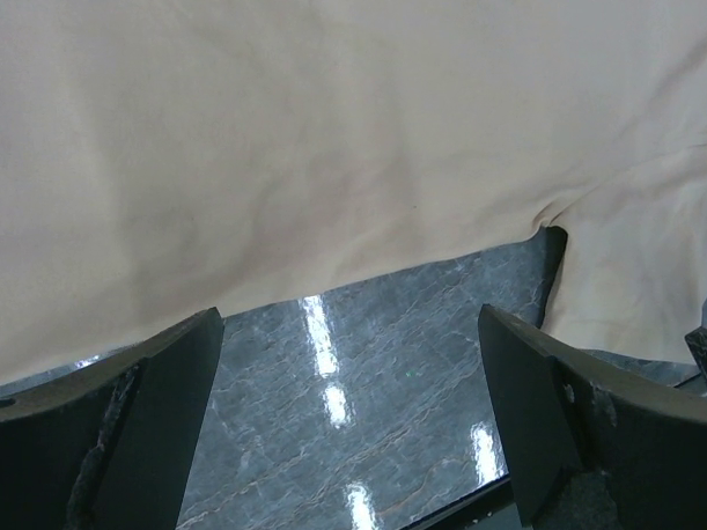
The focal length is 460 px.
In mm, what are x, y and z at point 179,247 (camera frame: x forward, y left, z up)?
(216, 83, 9)

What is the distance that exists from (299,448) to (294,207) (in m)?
0.133

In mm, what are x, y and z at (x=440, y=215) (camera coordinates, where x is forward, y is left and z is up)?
(269, -51, 29)

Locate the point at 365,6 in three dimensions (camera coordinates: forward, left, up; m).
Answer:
(0.239, -0.006, 0.137)

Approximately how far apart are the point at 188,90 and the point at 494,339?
0.175 m

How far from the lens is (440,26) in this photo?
257 millimetres

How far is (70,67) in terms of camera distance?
19.2 cm

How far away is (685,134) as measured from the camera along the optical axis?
0.348 m

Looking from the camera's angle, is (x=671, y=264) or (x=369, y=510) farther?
(x=671, y=264)

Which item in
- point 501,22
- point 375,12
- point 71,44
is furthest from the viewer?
point 501,22

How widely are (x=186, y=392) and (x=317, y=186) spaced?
14.4cm

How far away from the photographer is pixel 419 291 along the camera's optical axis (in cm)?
27.2

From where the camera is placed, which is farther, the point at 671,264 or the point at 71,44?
the point at 671,264

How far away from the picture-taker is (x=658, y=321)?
0.355 meters

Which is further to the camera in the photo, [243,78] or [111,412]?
[243,78]

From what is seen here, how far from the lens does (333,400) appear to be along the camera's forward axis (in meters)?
0.258

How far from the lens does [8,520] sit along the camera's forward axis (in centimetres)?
6.2

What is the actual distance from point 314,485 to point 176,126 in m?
0.206

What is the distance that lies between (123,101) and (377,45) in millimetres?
132

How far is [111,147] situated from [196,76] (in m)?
0.051

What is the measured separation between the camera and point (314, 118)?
234 mm

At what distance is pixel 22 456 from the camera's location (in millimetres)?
60

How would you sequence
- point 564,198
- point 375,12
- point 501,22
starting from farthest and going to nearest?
point 564,198, point 501,22, point 375,12
